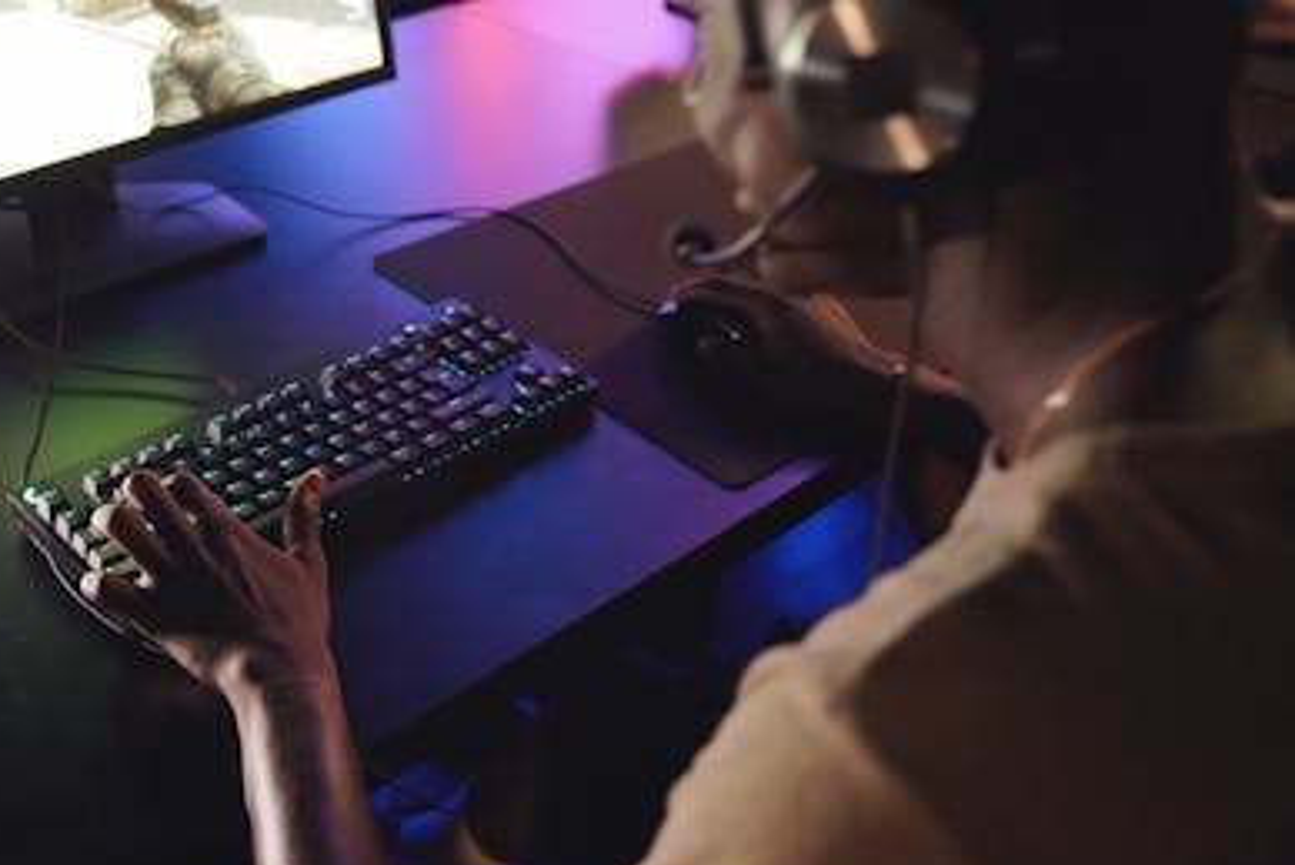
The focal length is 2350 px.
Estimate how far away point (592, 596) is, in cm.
127.8
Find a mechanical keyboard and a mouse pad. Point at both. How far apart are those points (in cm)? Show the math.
Mechanical keyboard: pixel (335, 435), depth ≈ 134.7 cm
Mouse pad: pixel (595, 322), depth ≈ 148.4 cm
Difference in the image plane ≈ 17.3 cm
Depth difference = 148.4 − 134.7 = 13.7 cm
Distance = √(difference in the image plane² + depth difference²) = √(17.3² + 13.7²) = 22.1 cm
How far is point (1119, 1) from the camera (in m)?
1.018
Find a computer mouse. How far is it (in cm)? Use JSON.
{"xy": [715, 322], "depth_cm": 143.5}
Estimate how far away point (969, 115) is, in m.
1.041
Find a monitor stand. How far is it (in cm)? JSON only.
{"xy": [91, 245], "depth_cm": 155.8}
